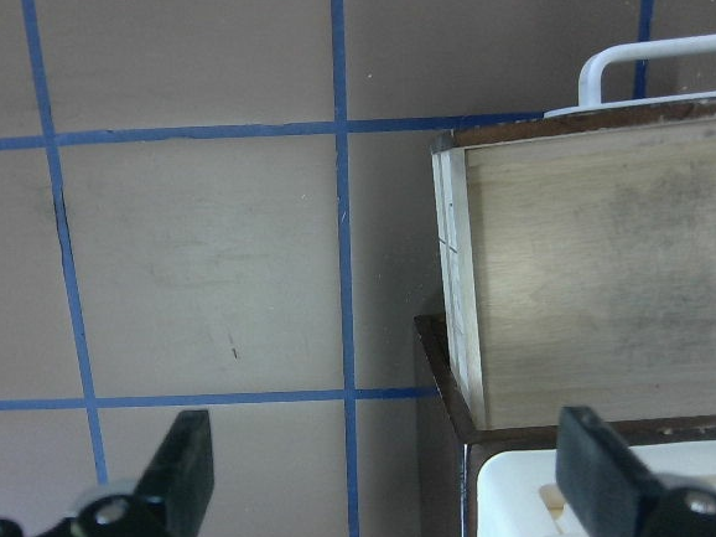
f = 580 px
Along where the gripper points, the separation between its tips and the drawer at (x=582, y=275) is 21.8 centimeters.
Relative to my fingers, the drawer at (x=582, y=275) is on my right.
